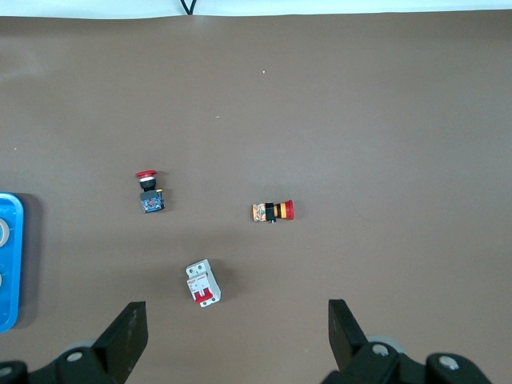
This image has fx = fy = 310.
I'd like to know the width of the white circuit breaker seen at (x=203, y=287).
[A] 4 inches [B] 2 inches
[B] 2 inches
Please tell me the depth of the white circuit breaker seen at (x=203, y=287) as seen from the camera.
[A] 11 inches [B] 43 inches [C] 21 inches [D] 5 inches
[C] 21 inches
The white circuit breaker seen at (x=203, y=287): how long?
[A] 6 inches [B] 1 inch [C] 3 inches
[C] 3 inches
